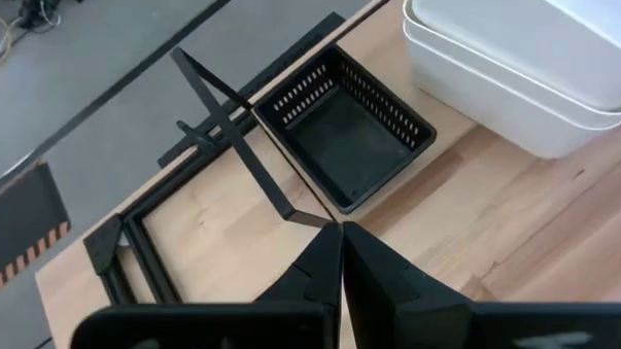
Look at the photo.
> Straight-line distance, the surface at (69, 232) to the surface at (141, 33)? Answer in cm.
The surface at (141, 33) lies at a distance from the surface at (69, 232) of about 115cm.
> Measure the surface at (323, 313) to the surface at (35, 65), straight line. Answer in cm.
In the real scene, the surface at (323, 313) and the surface at (35, 65) are separated by 275cm, point to point.
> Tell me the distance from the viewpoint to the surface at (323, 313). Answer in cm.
The scene depth at the surface at (323, 313) is 4cm.
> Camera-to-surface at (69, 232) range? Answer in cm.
From the viewpoint of this photo, the surface at (69, 232) is 158cm away.
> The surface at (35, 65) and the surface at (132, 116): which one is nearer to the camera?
Weighing the surface at (35, 65) against the surface at (132, 116) for camera distance, the nearer is the surface at (132, 116).
